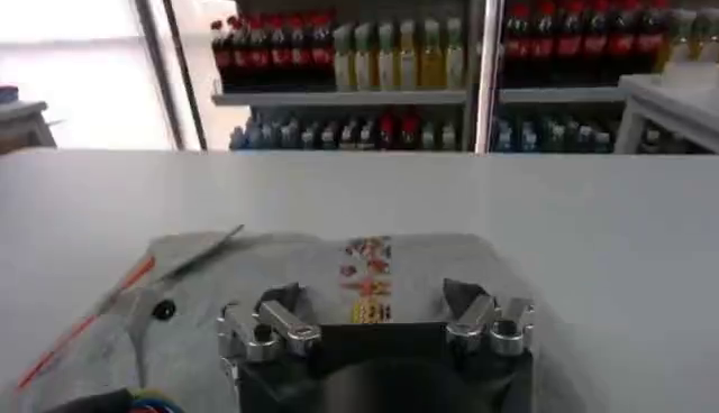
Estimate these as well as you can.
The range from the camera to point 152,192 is 46.0 centimetres.
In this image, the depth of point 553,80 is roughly 114.4 centimetres.
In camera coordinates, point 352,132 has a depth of 134.6 centimetres.
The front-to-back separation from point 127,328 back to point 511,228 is 9.4 centimetres.
